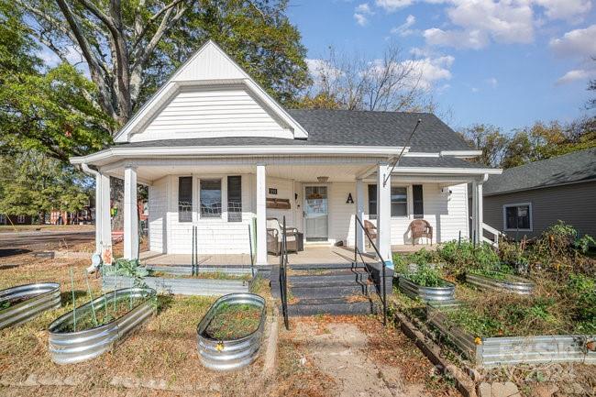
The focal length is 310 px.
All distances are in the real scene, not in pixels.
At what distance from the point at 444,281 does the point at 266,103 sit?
5659 mm

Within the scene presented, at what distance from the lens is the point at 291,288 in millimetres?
5758

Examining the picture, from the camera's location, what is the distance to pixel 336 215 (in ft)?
33.9

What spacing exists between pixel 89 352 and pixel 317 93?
23.2m

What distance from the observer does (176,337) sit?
161 inches

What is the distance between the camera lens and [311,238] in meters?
10.2

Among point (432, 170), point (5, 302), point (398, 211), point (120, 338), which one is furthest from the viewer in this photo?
point (398, 211)

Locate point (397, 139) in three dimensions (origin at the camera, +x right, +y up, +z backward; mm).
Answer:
(3170, 1870, -9844)

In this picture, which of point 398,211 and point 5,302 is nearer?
point 5,302

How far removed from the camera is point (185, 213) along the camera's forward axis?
8.82 meters

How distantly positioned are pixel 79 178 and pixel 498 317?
44.9 meters

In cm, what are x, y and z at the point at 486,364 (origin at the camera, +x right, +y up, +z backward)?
(194, -171, -319)

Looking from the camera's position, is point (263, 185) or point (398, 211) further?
point (398, 211)

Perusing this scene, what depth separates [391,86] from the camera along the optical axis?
23.9 m

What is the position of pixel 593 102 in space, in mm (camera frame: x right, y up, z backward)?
(17334, 5644, -18109)

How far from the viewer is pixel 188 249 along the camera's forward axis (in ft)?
29.0

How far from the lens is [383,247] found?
22.2 feet

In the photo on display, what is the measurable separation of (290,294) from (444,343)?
269cm

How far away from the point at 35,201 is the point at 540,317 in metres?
50.7

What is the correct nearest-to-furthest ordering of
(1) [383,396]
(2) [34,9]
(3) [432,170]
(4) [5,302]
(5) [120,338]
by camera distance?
1. (1) [383,396]
2. (5) [120,338]
3. (4) [5,302]
4. (3) [432,170]
5. (2) [34,9]

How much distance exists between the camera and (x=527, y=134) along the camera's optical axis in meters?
31.3

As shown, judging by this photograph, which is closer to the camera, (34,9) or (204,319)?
(204,319)

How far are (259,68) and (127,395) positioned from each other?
64.9ft
